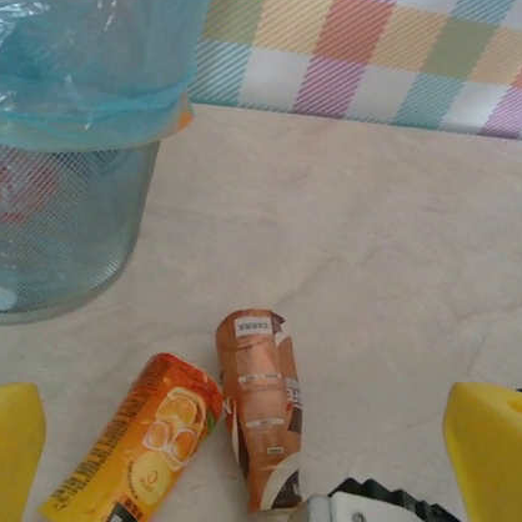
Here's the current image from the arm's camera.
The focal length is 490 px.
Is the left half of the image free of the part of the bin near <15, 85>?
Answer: no
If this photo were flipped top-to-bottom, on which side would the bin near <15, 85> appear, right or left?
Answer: left
